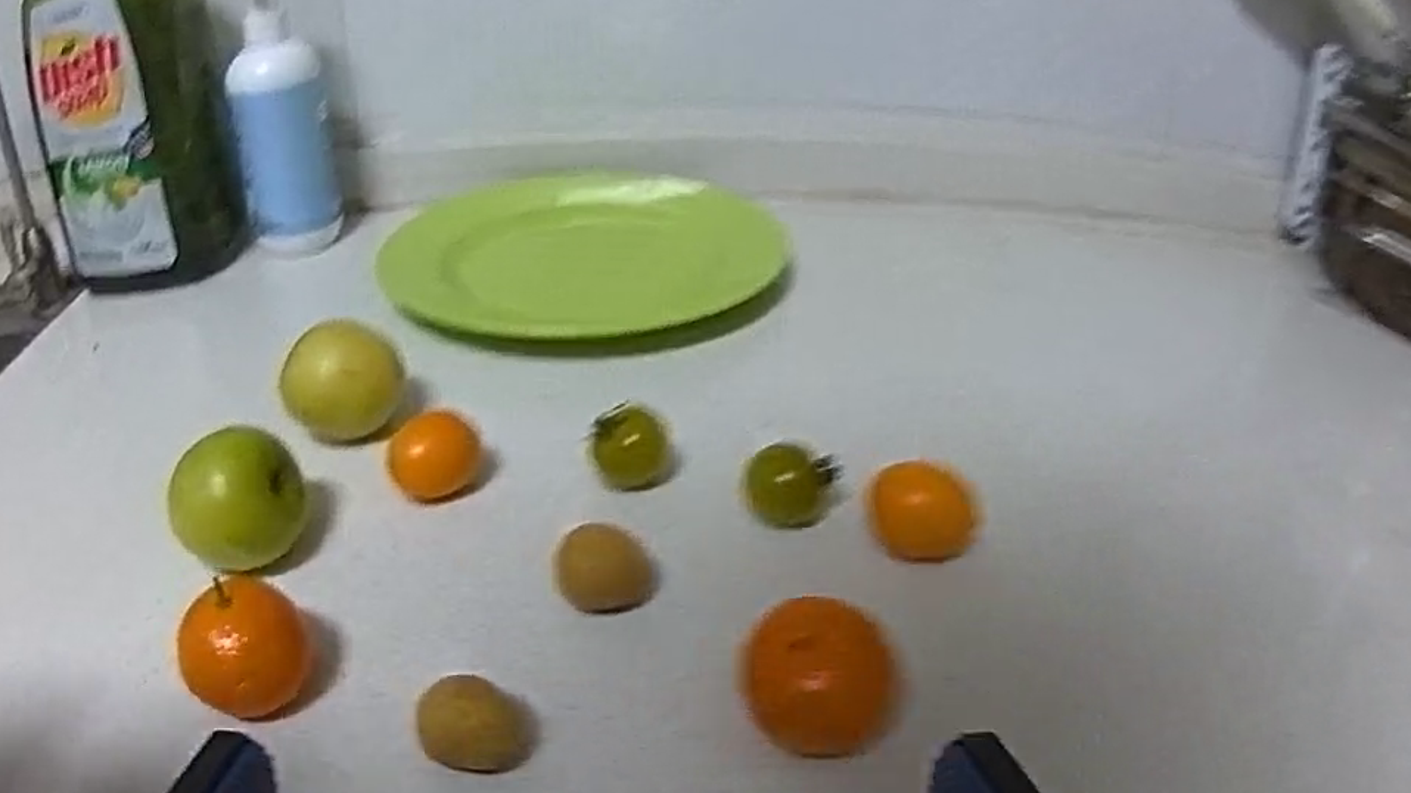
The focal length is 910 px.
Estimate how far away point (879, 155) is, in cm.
56.6
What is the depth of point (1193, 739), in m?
0.225
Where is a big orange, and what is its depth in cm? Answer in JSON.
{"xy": [814, 674], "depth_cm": 21.9}
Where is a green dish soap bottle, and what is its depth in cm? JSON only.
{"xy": [118, 42], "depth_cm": 41.7}
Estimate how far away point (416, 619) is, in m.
0.284
